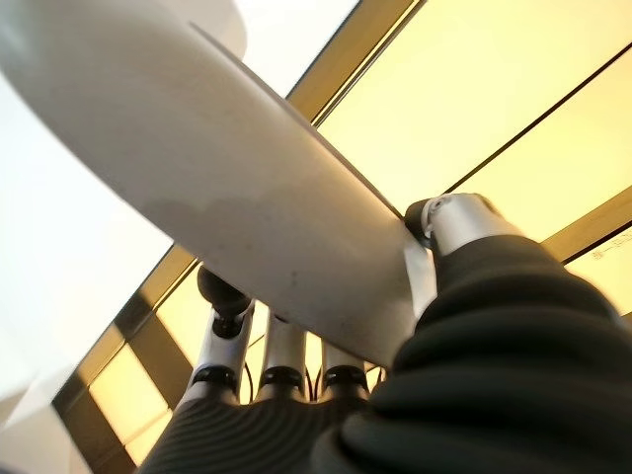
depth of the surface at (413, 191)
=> 40.5 centimetres
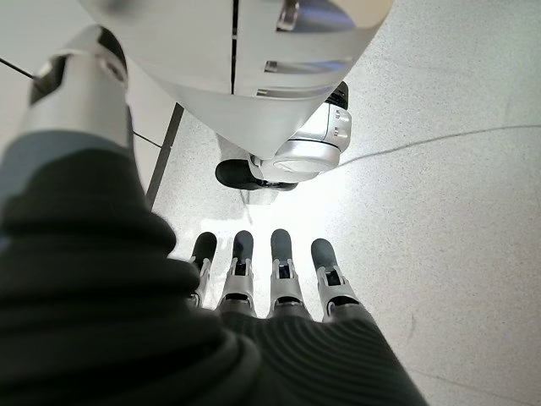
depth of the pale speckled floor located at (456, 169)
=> 56.7 centimetres
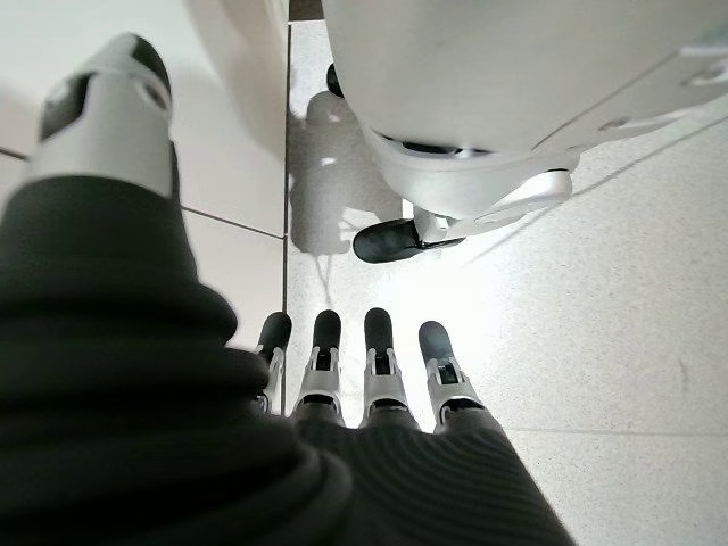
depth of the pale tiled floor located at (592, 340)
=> 53.0 centimetres
